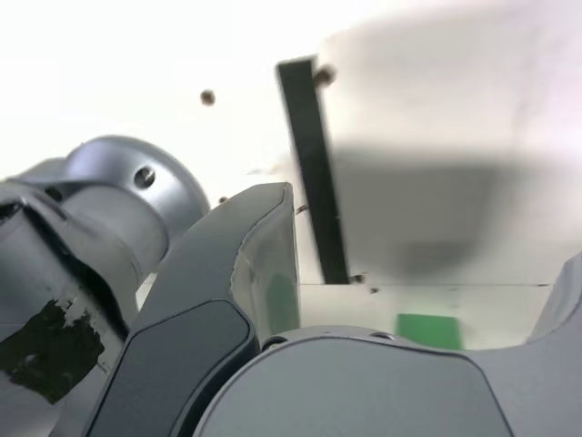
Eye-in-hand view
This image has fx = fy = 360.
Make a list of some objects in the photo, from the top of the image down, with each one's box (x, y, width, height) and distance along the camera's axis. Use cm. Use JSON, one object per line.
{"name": "black rectangular bar", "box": [277, 58, 72, 226], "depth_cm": 17.6}
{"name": "green block", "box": [396, 314, 66, 36], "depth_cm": 24.0}

